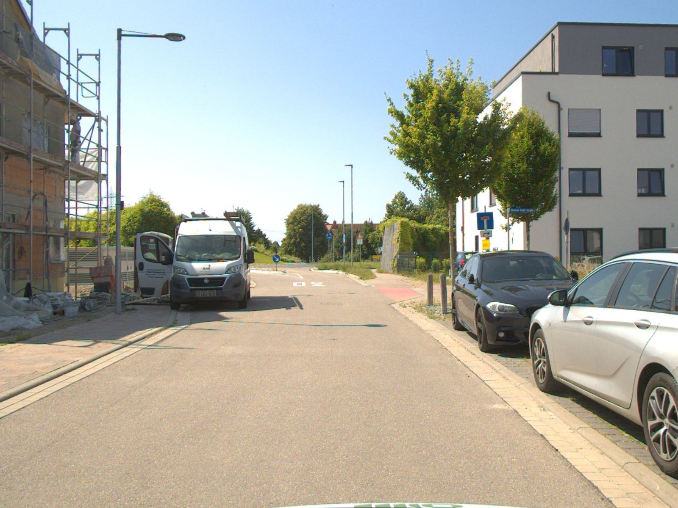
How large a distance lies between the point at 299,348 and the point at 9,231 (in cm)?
1036

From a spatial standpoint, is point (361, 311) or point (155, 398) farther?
point (361, 311)

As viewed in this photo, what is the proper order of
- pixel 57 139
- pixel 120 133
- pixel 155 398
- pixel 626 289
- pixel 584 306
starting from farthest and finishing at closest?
pixel 57 139 → pixel 120 133 → pixel 155 398 → pixel 584 306 → pixel 626 289

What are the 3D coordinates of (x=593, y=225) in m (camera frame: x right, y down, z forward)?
(12.70, -1.34, 33.54)

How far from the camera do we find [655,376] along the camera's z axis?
4851 millimetres

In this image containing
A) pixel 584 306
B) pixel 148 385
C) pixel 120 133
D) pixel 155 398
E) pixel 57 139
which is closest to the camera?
pixel 584 306

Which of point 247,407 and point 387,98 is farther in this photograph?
point 387,98

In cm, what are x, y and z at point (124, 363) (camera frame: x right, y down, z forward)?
(-293, 142, 955)

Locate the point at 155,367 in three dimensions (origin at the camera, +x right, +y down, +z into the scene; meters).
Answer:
(-2.43, 1.43, 9.20)

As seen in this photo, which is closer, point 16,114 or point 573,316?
point 573,316

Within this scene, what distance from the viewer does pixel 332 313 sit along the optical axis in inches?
681

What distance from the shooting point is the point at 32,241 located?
21.1 meters

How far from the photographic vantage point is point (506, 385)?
25.6ft

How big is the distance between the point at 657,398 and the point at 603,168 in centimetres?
3121

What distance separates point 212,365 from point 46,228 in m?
12.5

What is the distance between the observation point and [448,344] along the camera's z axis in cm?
1119

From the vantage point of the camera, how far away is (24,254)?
20527 millimetres

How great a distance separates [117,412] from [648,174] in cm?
3272

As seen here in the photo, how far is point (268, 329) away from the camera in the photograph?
13559 mm

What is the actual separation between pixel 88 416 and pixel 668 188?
3336 cm

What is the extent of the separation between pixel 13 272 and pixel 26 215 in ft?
5.62

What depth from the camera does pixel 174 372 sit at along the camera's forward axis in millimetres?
8777

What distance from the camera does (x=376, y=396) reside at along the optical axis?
23.3ft
